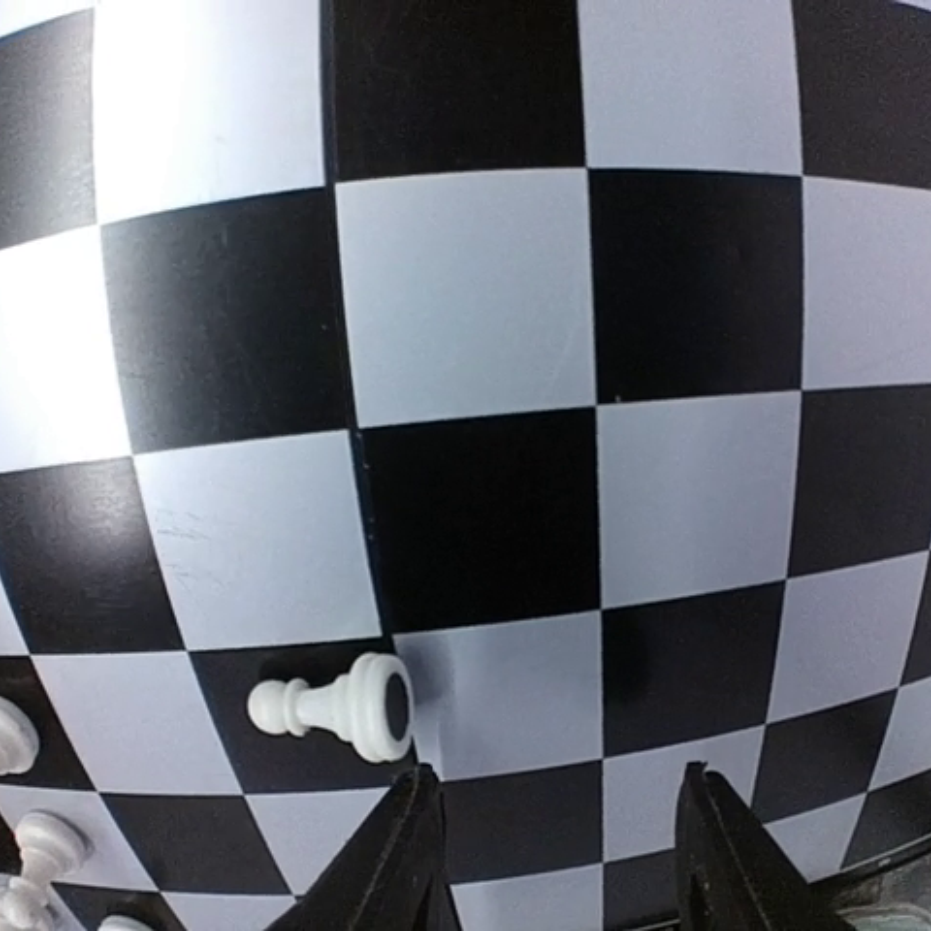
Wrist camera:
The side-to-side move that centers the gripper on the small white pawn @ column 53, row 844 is 0.101 m to the left.
